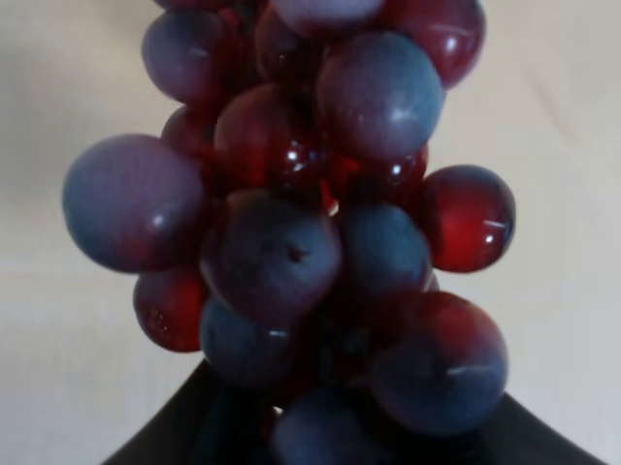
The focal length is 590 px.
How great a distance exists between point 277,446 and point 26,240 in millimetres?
214

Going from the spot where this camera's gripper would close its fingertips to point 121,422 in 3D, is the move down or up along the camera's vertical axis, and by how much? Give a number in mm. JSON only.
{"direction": "down", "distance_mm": 65}

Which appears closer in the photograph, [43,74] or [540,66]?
[43,74]

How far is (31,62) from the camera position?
0.246m

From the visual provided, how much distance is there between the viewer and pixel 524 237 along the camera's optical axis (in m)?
0.313

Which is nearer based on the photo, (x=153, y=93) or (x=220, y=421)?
(x=220, y=421)

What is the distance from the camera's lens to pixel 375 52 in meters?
0.085

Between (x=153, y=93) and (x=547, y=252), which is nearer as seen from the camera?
(x=153, y=93)

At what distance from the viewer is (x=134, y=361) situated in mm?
286

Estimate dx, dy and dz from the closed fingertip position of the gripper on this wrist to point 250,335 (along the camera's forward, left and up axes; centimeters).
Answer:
(-3.2, 1.3, 1.3)

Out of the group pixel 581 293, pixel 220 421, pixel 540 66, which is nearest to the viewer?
pixel 220 421

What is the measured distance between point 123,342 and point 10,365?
0.051 m

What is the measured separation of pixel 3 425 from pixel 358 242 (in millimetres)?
259

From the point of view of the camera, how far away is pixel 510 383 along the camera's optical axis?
0.333 m

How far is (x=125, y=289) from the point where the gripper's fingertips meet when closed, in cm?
18.1

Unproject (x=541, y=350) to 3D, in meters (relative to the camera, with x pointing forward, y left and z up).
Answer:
(0.332, -0.127, -0.065)

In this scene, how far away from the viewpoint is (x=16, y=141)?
253 mm

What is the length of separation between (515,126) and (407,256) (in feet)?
0.763

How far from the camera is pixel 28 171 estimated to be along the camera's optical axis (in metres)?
0.256

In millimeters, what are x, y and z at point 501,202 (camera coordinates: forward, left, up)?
(102, -32, 5)

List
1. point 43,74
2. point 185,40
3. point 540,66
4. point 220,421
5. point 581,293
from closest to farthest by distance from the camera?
point 220,421, point 185,40, point 43,74, point 540,66, point 581,293

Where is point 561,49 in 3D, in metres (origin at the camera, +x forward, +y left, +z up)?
(0.292, -0.121, 0.090)

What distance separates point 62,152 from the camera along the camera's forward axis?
0.257m

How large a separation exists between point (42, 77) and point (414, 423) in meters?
0.231

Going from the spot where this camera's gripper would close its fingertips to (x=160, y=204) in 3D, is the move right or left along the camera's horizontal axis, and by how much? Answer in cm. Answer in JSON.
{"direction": "left", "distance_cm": 2.5}

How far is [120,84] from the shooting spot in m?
0.255
